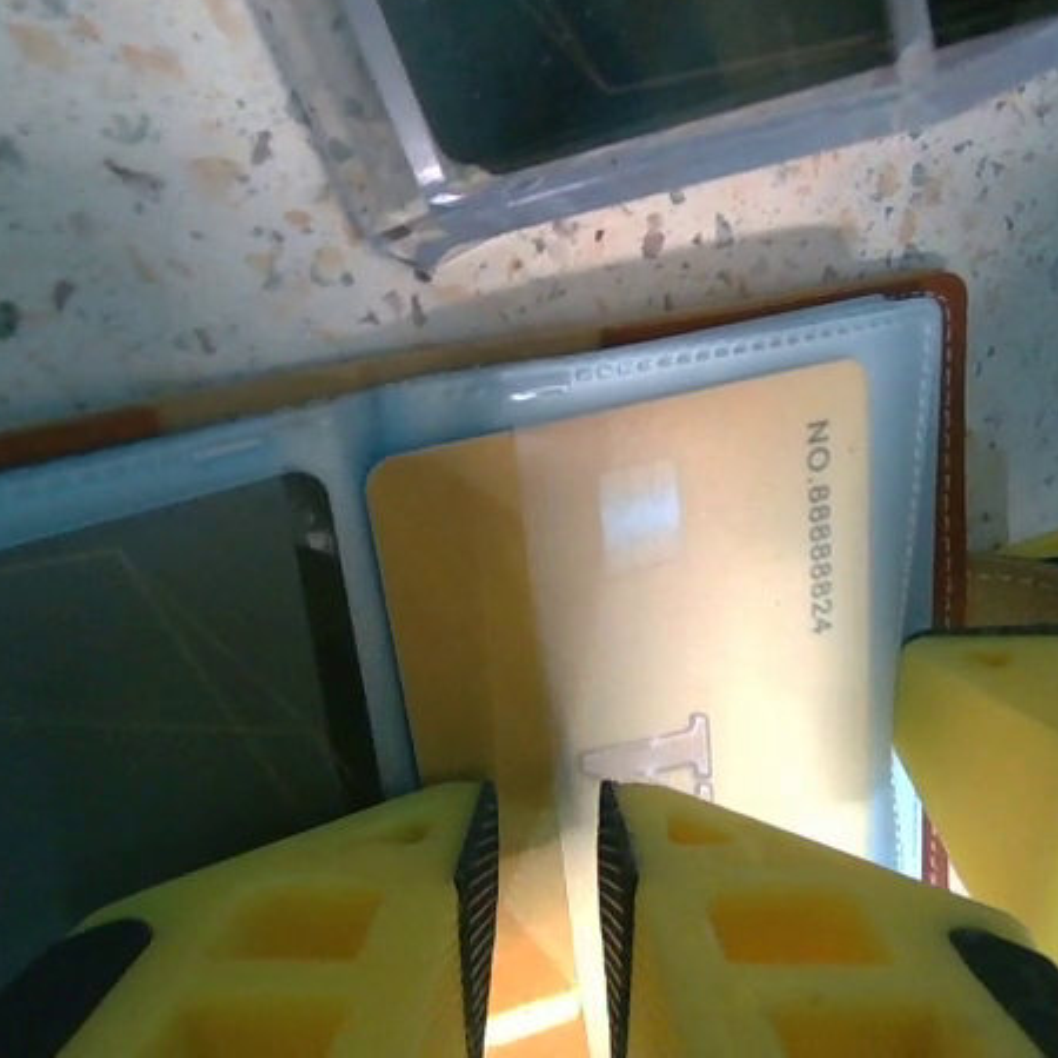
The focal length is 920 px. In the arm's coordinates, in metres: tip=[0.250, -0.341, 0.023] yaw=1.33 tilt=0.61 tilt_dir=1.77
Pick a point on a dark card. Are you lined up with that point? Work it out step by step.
Dark card: pixel (45, 704)
Spot straight below the gripper: (543, 823)
Offset right in the picture ≈ -0.043 m
Offset up in the picture ≈ 0.022 m
Picture right, in the arm's axes = (cos(yaw), sin(yaw)) = (cos(1.33), sin(1.33)) = (0.238, 0.971)
Picture up, in the arm's axes = (-sin(yaw), cos(yaw)) = (-0.971, 0.238)
Move = offset right · picture right + offset up · picture up = -0.043 · (0.238, 0.971) + 0.022 · (-0.971, 0.238) = (-0.032, -0.037) m
Goal = tip + move = (0.250, -0.341) + (-0.032, -0.037) = (0.218, -0.378) m
Distance to move = √((-0.032)² + (-0.037)²) = 0.049 m
Lined up (within 0.02 m)? 0.049 ≥ 0.02, so no
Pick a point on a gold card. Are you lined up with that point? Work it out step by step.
Gold card: pixel (680, 612)
Spot straight below the gripper: (543, 823)
Offset right in the picture ≈ 0.016 m
Offset up in the picture ≈ 0.020 m
Picture right, in the arm's axes = (cos(yaw), sin(yaw)) = (cos(1.33), sin(1.33)) = (0.238, 0.971)
Picture up, in the arm's axes = (-sin(yaw), cos(yaw)) = (-0.971, 0.238)
Move = offset right · picture right + offset up · picture up = 0.016 · (0.238, 0.971) + 0.020 · (-0.971, 0.238) = (-0.016, 0.020) m
Goal = tip + move = (0.250, -0.341) + (-0.016, 0.020) = (0.234, -0.321) m
Distance to move = √((-0.016)² + 0.020²) = 0.026 m
Lined up (within 0.02 m)? 0.026 ≥ 0.02, so no
